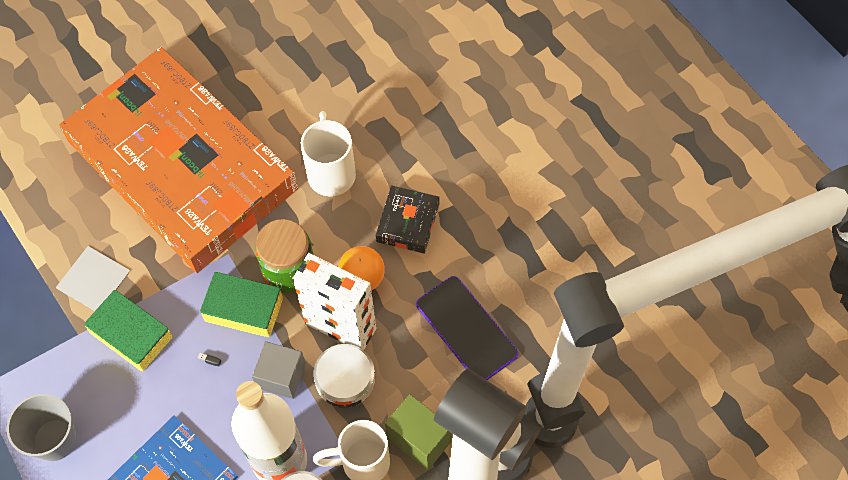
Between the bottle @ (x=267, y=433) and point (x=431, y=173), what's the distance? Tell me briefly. Straight-line distance, the bottle @ (x=267, y=433) to point (x=431, y=173): 55cm.
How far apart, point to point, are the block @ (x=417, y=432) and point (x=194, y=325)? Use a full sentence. The actual distance between the block @ (x=417, y=432) and point (x=194, y=325) is close to 38cm.
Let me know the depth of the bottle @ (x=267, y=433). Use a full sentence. From the viewpoint of this photo, the bottle @ (x=267, y=433) is 151cm away.
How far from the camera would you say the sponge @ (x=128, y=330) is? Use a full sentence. Along the camera's viewing axis, the sponge @ (x=128, y=330) is 176cm out.
